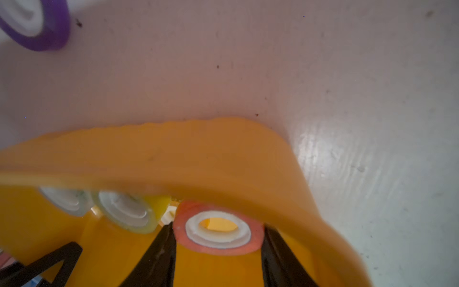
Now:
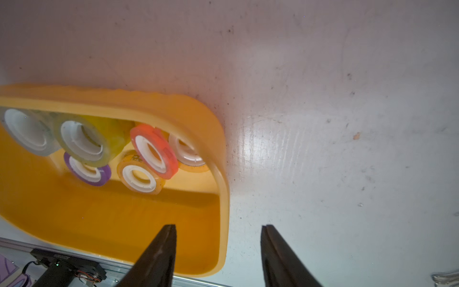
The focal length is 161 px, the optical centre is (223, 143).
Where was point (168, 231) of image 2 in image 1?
on the gripper
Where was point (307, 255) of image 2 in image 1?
out of view
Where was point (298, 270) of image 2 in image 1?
on the gripper
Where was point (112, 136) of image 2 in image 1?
moved
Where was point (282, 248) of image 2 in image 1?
on the gripper
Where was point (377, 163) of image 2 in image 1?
out of view
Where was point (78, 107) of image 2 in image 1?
moved
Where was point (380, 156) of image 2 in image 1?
out of view
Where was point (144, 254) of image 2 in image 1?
on the gripper
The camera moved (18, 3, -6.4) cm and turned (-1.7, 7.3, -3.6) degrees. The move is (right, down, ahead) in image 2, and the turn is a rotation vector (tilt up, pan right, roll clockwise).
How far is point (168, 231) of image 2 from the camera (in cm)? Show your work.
Match in image 1: it moves with the camera, so can't triangulate
Estimated depth: about 8.7 cm
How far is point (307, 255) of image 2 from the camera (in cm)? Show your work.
Match in image 1: out of view, so can't triangulate
Estimated depth: about 21.8 cm
